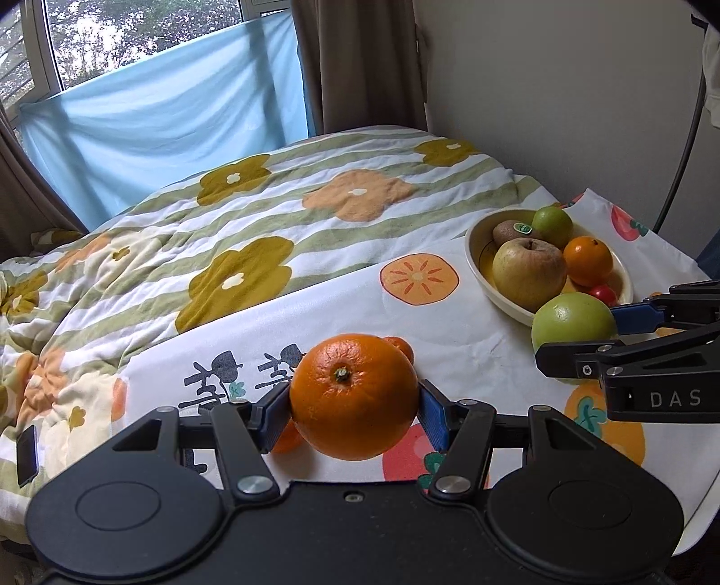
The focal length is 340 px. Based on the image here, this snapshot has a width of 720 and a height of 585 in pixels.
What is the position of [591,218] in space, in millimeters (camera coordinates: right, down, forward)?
(366, -145, 407)

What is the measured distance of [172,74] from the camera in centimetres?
97.8

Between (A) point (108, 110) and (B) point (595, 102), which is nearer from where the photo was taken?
(B) point (595, 102)

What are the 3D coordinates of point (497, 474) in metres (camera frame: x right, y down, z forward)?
(0.102, 0.116, 0.205)

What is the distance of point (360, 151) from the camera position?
1040 millimetres

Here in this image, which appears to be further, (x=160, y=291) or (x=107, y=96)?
(x=107, y=96)

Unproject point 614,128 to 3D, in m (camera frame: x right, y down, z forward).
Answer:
(0.712, -0.503, 0.602)

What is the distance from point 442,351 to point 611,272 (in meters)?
0.236

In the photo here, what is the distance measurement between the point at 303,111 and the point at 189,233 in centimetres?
90.8

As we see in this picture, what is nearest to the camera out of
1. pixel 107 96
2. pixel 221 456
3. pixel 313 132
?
pixel 221 456

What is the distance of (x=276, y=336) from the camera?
12.73 inches

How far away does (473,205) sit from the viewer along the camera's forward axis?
30.25 inches

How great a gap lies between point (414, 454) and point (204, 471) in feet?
0.548

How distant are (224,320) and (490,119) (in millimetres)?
1195

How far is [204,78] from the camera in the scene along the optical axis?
1060 mm

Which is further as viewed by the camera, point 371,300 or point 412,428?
point 371,300

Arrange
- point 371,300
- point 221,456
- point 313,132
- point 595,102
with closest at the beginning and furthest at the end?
point 221,456 → point 371,300 → point 595,102 → point 313,132

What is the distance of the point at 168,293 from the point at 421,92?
1.332 meters

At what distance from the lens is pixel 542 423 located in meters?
0.084

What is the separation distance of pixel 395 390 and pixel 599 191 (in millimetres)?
1040

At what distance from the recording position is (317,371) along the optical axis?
0.131 meters

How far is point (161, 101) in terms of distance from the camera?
1035 mm

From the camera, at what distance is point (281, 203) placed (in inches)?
34.15
